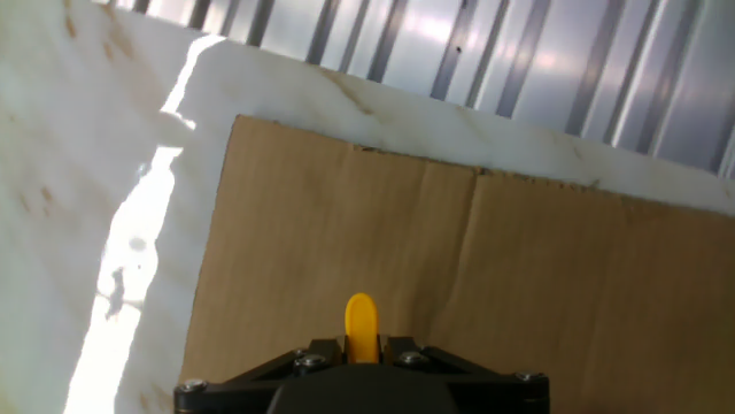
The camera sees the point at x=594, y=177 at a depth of 268 millimeters.
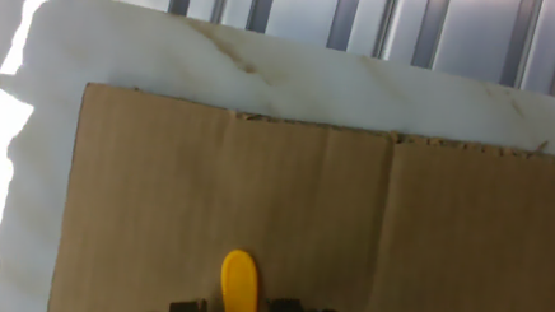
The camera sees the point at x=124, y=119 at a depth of 270 millimeters.
